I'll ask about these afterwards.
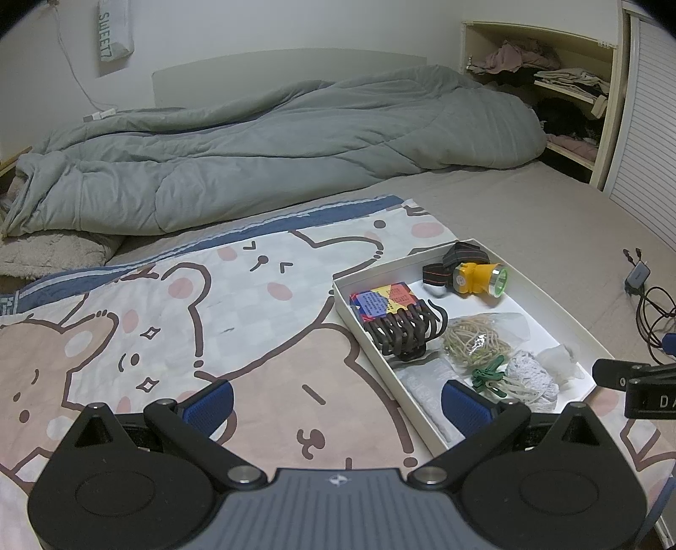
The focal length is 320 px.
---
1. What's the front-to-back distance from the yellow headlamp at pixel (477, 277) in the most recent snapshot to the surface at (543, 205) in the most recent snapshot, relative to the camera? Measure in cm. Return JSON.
{"result_cm": 31.5}
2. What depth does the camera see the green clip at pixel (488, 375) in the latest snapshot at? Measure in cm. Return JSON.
{"result_cm": 34.5}
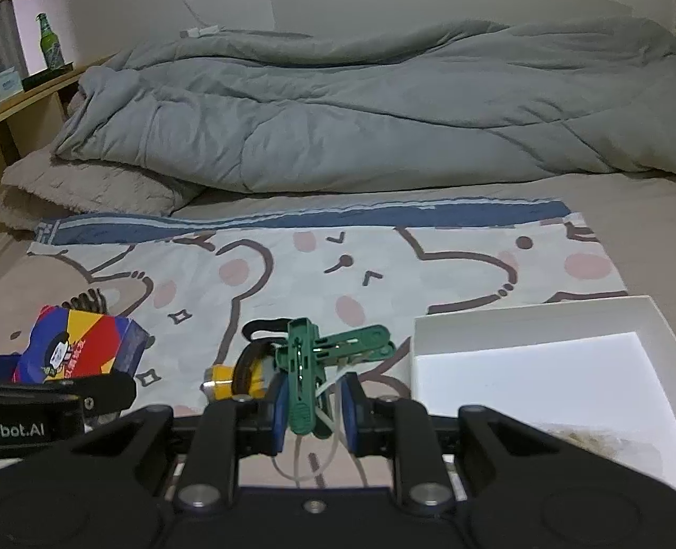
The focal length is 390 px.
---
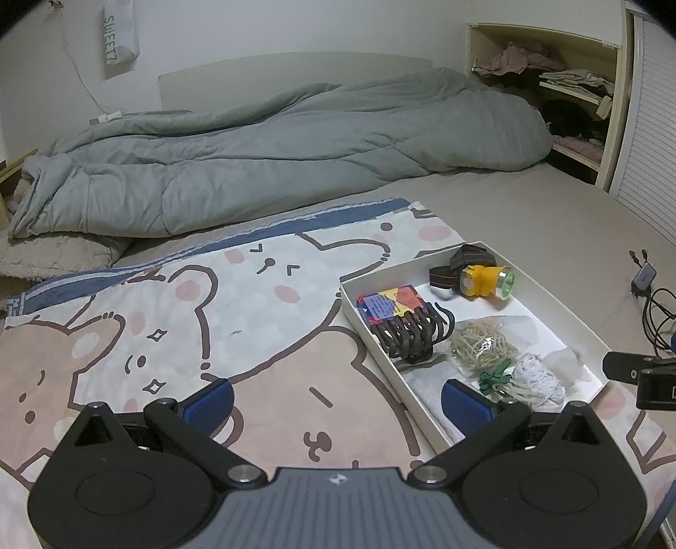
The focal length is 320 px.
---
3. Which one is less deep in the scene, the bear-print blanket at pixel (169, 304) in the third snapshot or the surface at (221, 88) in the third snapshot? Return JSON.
{"result": "bear-print blanket at pixel (169, 304) in the third snapshot"}
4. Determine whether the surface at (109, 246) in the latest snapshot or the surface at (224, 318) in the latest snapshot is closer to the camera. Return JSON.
{"result": "surface at (224, 318) in the latest snapshot"}
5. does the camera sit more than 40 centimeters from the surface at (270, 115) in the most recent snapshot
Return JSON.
{"result": true}
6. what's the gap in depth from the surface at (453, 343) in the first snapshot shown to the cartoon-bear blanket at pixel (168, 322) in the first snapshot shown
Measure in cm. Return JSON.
{"result_cm": 6.5}
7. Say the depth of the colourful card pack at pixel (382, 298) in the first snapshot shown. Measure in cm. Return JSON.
{"result_cm": 45.3}
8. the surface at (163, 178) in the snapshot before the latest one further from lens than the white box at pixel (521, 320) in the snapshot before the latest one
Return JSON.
{"result": true}
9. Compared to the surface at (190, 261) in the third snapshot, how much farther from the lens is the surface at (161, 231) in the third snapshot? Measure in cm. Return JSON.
{"result_cm": 10.8}
